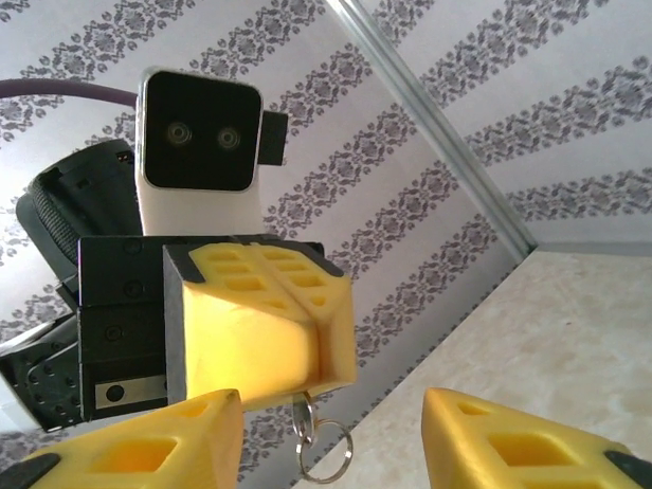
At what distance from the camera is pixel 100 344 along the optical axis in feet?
0.478

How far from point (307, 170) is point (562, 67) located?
1.361 feet

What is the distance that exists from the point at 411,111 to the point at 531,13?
0.300 metres

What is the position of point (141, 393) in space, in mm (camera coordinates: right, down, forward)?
(-71, 57, 158)

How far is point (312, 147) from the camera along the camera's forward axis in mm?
753

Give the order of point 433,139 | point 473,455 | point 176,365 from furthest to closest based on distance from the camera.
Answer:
point 433,139
point 176,365
point 473,455

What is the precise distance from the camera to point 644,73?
0.438 m

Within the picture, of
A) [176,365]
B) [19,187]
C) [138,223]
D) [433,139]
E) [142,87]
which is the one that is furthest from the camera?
[433,139]

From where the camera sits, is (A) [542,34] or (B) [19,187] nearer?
(A) [542,34]

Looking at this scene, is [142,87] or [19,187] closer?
[142,87]

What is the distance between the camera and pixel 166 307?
13.5cm

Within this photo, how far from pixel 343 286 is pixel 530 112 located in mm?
596

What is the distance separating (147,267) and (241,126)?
6.4 centimetres

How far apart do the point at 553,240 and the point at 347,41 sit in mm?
524

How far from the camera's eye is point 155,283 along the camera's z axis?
0.154 meters

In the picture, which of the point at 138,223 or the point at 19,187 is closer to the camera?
the point at 138,223

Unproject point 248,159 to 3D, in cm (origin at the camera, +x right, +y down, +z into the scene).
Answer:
(-3.1, -3.4, 16.8)

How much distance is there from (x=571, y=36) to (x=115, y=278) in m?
0.545

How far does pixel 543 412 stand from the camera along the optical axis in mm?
455

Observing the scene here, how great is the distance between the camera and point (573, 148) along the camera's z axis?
58.2 cm

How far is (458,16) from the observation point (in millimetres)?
585

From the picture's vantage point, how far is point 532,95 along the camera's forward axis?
0.575 meters

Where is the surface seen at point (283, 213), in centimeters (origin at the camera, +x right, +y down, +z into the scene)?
(-7.6, -5.5, 74.5)
